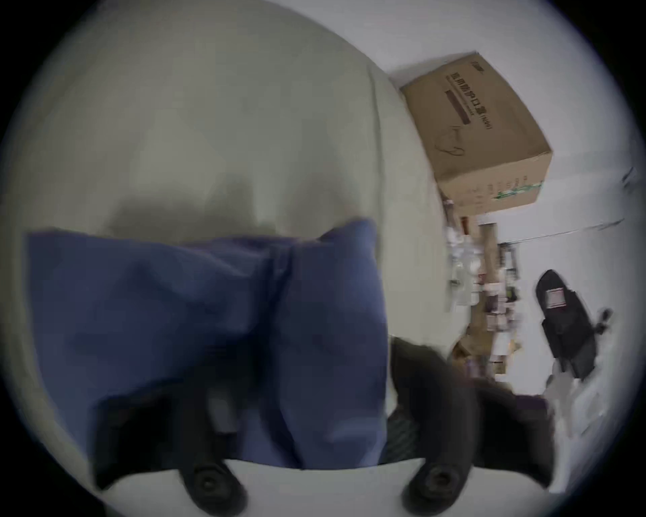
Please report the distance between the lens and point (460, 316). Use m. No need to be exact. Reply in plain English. Measured from the camera, point (460, 316) is 0.65 m away.
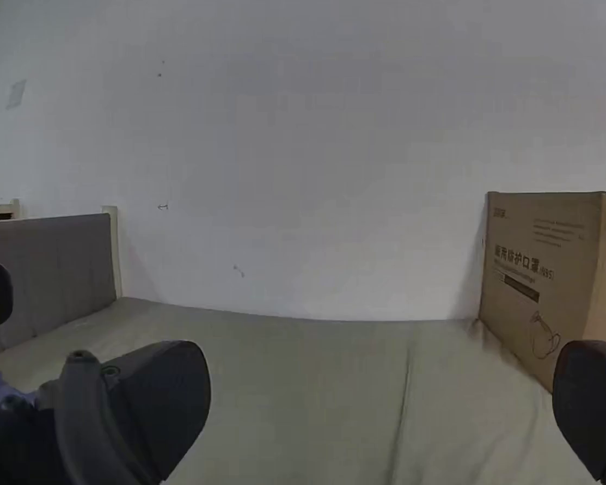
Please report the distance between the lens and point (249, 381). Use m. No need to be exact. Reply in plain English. Measured from the camera, point (249, 381) is 0.73 m away.
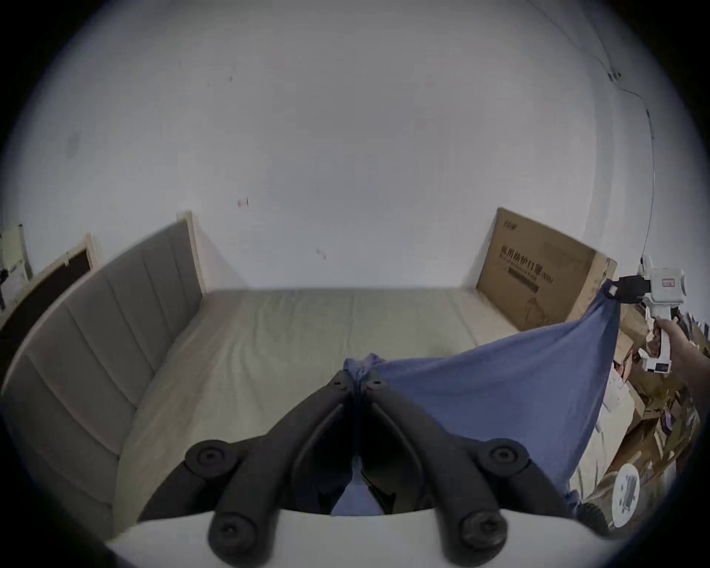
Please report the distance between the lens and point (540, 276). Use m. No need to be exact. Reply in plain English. Measured from the camera, point (540, 276) is 0.71 m away.
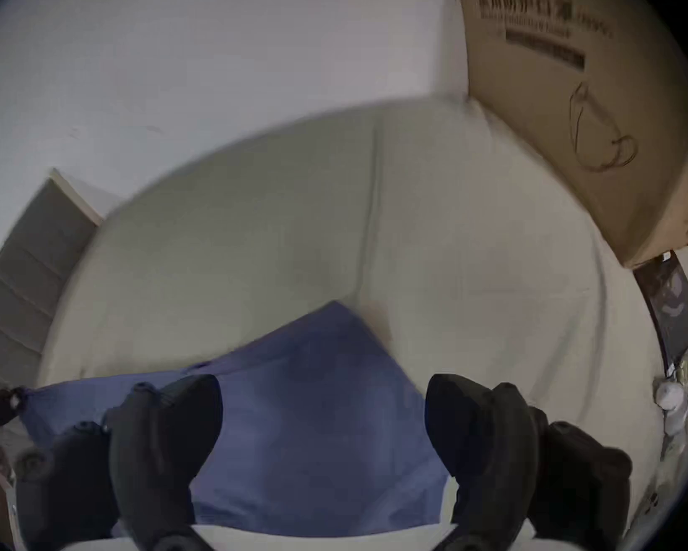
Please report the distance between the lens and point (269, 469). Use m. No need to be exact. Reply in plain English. Measured from the camera, point (269, 469) is 0.15 m away.
